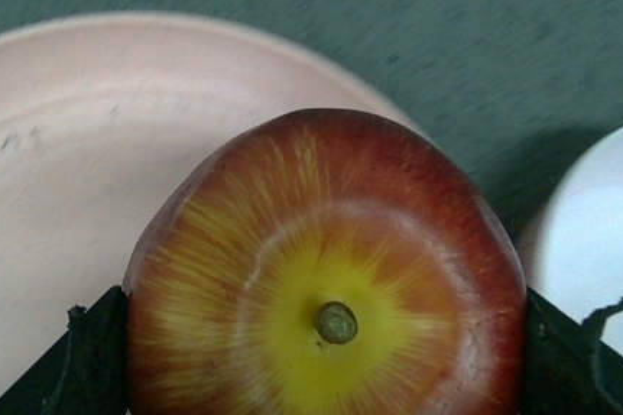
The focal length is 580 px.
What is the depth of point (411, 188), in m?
0.092
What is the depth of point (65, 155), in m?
0.191
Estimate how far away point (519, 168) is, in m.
0.214
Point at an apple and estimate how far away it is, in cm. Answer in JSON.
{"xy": [325, 289], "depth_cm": 8.9}
